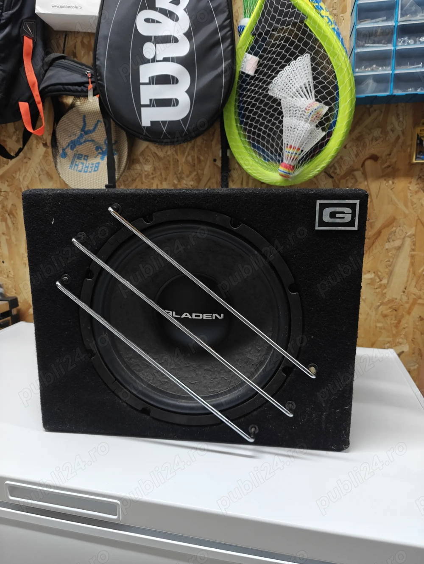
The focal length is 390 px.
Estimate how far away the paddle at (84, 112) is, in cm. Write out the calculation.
Endpoints: (63, 54), (89, 188)
Real span: about 33.5 cm
Span in pixels = sqrt((89 - 63)^2 + (188 - 54)^2) = 136 px
Depth = focal length * real span / span in pixels = 390 * 33.5 / 136 = 96.1 cm
